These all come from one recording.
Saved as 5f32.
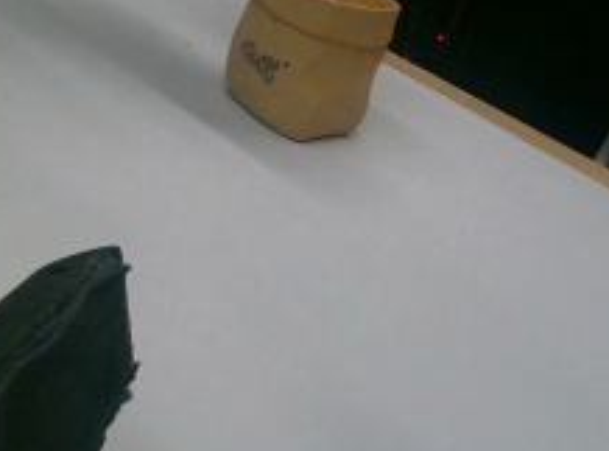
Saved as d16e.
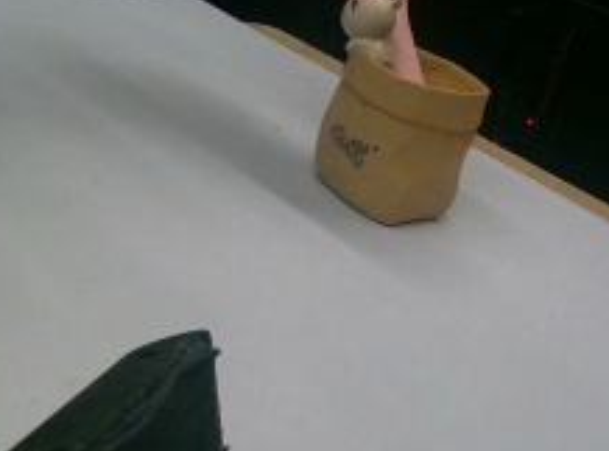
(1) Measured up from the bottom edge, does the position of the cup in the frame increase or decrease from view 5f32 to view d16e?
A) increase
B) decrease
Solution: B
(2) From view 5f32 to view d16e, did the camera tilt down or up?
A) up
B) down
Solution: A
